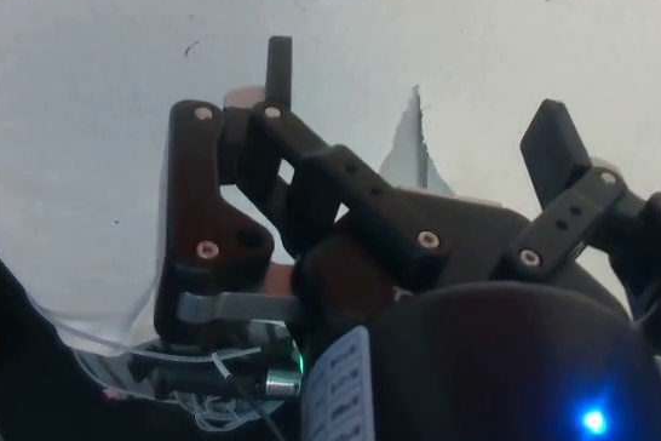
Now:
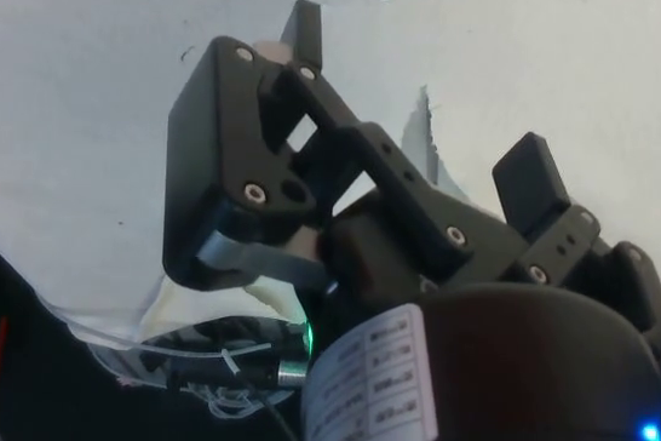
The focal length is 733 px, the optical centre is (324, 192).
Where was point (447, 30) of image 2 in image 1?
[439, 31]
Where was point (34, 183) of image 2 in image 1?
[34, 178]
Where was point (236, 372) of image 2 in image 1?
[227, 376]
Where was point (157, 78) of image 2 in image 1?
[161, 72]
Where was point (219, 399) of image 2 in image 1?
[206, 411]
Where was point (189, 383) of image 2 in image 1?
[176, 393]
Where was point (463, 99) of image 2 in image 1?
[453, 100]
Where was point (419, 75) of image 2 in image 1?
[414, 71]
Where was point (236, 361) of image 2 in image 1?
[227, 365]
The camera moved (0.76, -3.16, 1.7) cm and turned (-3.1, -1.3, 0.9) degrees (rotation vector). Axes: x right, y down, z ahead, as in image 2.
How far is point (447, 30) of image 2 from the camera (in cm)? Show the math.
Match in image 1: (439, 31)
Lens distortion: small
Corrected for the turn = (439, 31) rotated by (3.1, 1.3, -0.9) degrees = (455, -14)
Disparity in y = -14 − 30 = -44 px
Pixels from centre = -14 − 192 = -206 px
Depth = (focal length × move down − pixels from centre × move ahead) / disparity = (733 × (-3.16) − (-206) × 1.7) / (-44) = (-2316.28 − (-350.2)) / (-44) = -1966.08 / (-44) = 44.7 cm
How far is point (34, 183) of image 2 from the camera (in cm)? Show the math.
Match in image 1: (34, 178)
Lens distortion: small
Corrected for the turn = (34, 178) rotated by (3.1, 1.3, -0.9) degrees = (52, 143)
Disparity in y = 143 − 183 = -40 px
Pixels from centre = 143 − 192 = -49 px
Depth = (focal length × move down − pixels from centre × move ahead) / disparity = (733 × (-3.16) − (-49) × 1.7) / (-40) = (-2316.28 − (-83.3)) / (-40) = -2232.98 / (-40) = 55.8 cm
